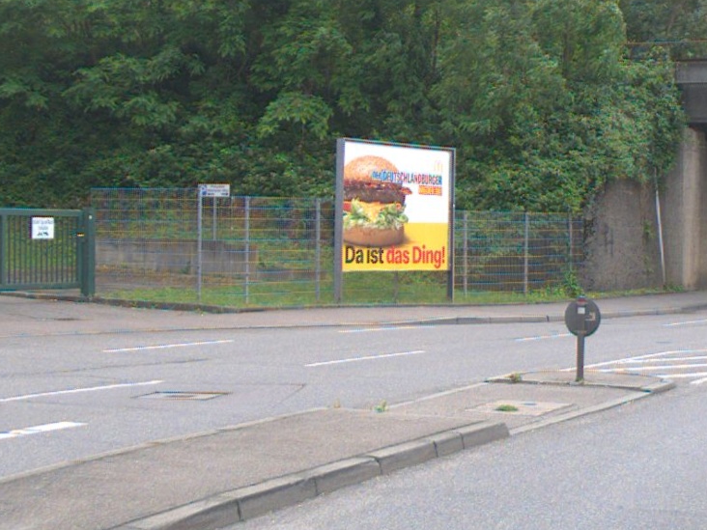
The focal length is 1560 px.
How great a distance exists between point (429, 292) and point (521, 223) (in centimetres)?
395

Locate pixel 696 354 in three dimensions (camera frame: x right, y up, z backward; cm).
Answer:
(485, -122, -2176)

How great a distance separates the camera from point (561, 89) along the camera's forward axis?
134 ft

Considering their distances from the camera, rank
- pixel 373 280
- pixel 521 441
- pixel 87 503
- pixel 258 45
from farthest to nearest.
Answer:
pixel 258 45 > pixel 373 280 > pixel 521 441 > pixel 87 503

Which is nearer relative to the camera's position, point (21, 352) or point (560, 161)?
point (21, 352)

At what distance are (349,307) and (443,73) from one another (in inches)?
563

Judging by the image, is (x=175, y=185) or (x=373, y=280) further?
(x=175, y=185)

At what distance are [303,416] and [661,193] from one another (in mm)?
31866

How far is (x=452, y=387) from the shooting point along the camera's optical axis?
17.1 m

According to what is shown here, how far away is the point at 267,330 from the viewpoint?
26.7 meters

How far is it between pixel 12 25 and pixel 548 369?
82.6 ft

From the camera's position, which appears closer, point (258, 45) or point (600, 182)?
point (600, 182)

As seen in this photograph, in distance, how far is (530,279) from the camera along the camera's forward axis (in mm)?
38522

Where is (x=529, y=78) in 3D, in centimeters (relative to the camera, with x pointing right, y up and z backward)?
(464, 466, -4079)

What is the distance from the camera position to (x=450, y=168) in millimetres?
34887

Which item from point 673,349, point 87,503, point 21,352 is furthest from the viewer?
point 673,349

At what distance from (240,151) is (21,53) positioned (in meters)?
7.21

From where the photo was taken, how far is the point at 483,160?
41.5 metres

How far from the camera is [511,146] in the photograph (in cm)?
4013

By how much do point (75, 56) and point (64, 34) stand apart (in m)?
2.57

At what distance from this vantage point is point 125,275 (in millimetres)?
37891

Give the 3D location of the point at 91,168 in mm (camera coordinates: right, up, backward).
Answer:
(-7052, 2483, -43051)

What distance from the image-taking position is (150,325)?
26773 millimetres
